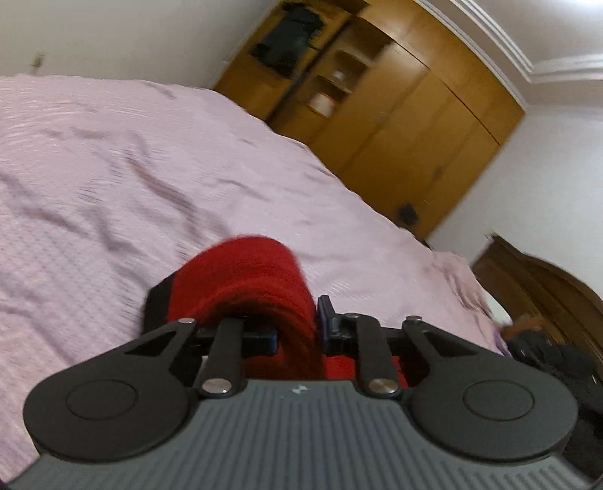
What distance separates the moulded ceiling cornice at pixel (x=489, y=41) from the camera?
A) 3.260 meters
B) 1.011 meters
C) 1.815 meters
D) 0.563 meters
C

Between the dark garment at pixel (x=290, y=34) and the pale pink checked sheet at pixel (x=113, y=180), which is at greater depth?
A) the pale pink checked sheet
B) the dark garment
B

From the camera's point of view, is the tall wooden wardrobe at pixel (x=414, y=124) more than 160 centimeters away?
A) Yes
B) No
A

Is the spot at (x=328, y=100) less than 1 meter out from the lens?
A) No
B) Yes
A

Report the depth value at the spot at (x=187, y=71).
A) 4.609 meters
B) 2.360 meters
B

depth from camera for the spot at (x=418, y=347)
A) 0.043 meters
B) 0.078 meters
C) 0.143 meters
B

